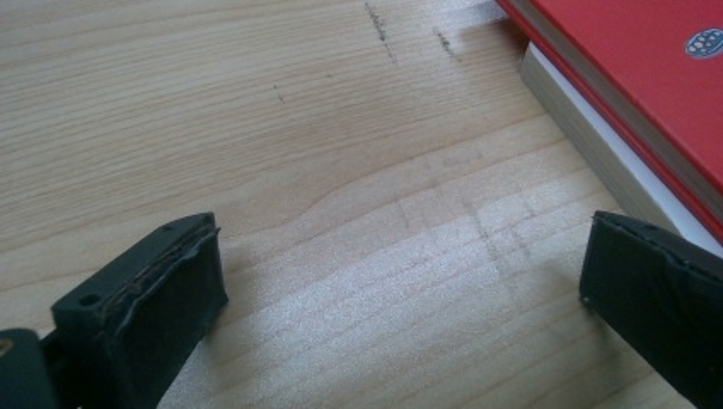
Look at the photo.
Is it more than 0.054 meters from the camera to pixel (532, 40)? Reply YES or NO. YES
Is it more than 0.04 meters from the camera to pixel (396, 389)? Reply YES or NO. YES
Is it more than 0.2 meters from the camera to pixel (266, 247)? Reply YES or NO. NO
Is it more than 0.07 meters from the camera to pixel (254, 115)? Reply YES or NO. YES
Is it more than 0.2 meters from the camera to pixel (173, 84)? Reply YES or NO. NO
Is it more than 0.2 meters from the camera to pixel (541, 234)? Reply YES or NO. NO
